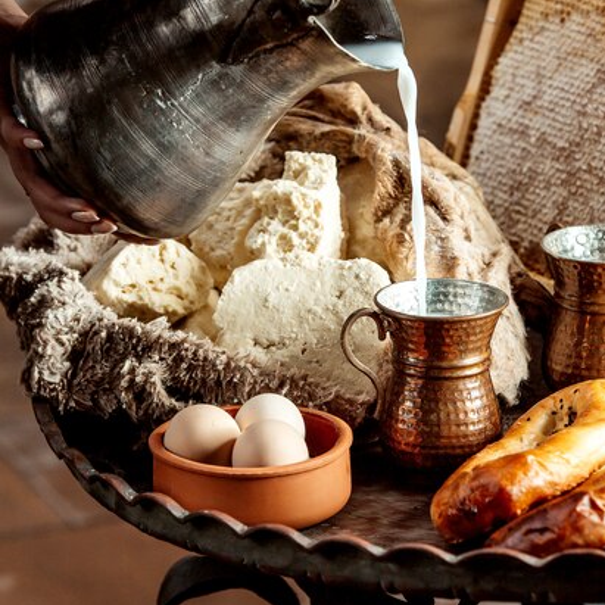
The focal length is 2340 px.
(1) What's the depth of the golden baked bread at <542, 457> in this frame?
Solution: about 139 cm
(2) Can you tell how far the crumbled cheese at <303, 318> is from the camera?
Solution: about 157 cm
(3) Estimate the camera's range to the hammered copper cup at <434, 370>.
Solution: about 147 cm
(4) Estimate how far from the lens the ceramic bowl at <264, 483> is.
Solution: about 140 cm
(5) distance camera the egg at <202, 434>
Solution: about 144 cm
(6) How far from the hammered copper cup at <434, 370> is the golden baked bread at <542, 457>?
Solution: about 12 cm
(7) Quick one: depth of the metal pitcher at <206, 49>?
Solution: about 146 cm
(8) How far is the crumbled cheese at <303, 318> from the egg at <202, 434>?
Solution: about 16 cm
